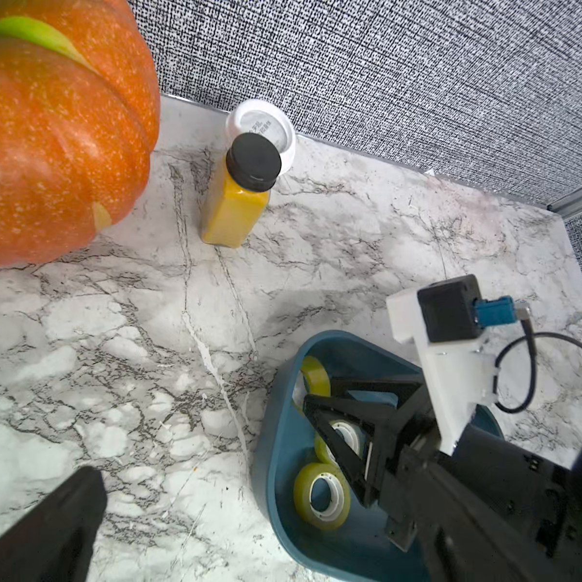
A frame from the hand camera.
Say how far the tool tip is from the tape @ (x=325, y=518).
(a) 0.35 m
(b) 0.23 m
(b) 0.23 m
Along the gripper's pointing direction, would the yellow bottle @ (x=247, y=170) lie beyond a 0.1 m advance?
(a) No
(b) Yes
(b) Yes
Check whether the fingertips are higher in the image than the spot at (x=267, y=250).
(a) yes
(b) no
(b) no
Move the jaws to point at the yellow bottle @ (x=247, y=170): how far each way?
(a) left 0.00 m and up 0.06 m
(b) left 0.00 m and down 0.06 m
(a) left 0.00 m and up 0.06 m
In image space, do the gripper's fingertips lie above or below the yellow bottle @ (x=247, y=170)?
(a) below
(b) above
(a) below
